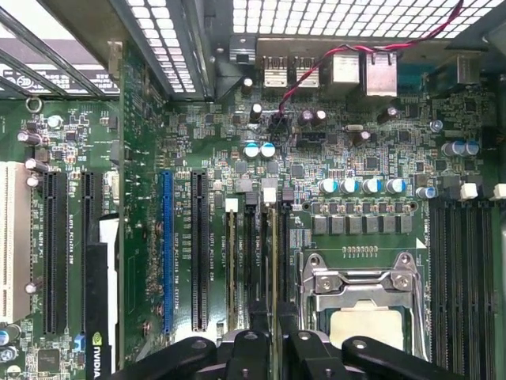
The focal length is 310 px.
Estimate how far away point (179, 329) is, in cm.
18.1
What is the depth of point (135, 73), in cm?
12.6
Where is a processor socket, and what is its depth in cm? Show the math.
Pixel: (365, 309)
Edge pixels: (301, 304), (422, 305)
Apparent size = √((422 − 301)² + (305 − 304)²) = 121 px
True size ≈ 7.2 cm
Depth = focal length × true size ÷ apparent size = 310 × 7.2 ÷ 121 = 18.4 cm
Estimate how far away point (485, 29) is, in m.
0.147
